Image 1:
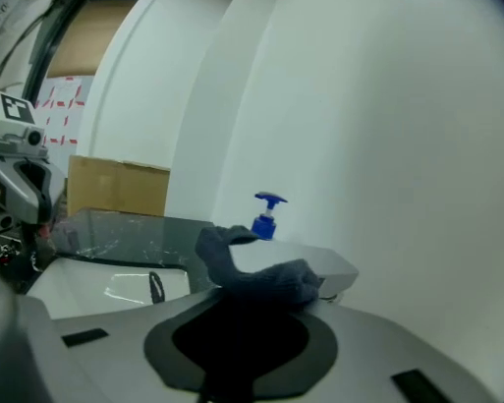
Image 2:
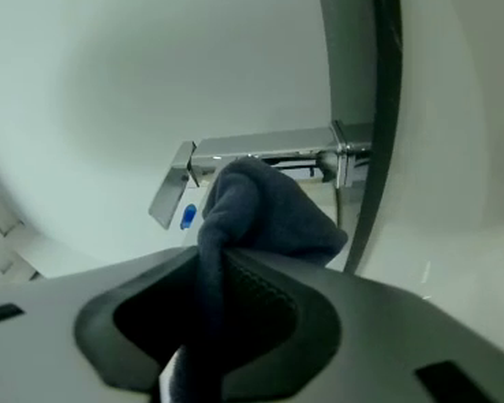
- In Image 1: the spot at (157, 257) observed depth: 28.0 cm
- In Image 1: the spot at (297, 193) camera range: 23.9 cm
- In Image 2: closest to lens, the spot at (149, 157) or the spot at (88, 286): the spot at (88, 286)
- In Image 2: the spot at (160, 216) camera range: 19.1 cm
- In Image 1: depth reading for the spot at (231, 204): 46.2 cm
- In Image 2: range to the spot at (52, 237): 87.7 cm
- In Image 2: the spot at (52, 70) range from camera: 20.7 cm
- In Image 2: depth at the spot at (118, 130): 28.7 cm
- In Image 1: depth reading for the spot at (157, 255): 28.8 cm
